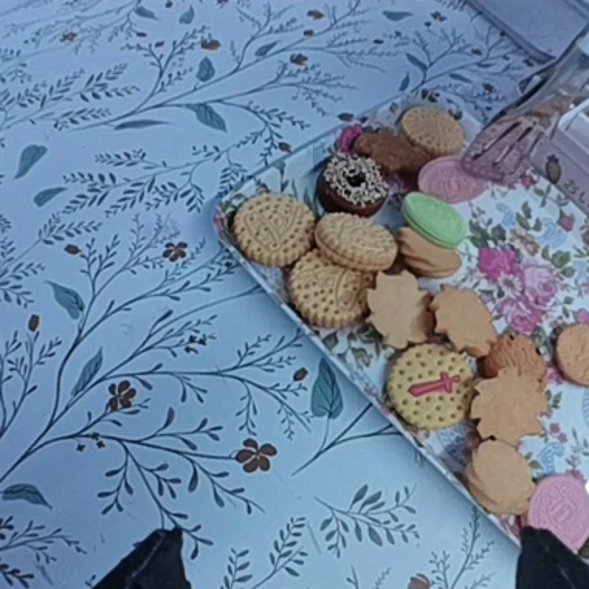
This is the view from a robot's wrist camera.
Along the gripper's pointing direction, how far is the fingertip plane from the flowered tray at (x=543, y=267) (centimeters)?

about 24.9 cm

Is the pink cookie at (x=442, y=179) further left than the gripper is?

no

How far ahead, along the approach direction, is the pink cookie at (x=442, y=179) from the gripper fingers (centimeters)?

about 28.3 cm

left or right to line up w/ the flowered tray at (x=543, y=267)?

right

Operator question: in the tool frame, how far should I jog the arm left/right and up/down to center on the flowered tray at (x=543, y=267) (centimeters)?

right: 12.7 cm, down: 4.3 cm

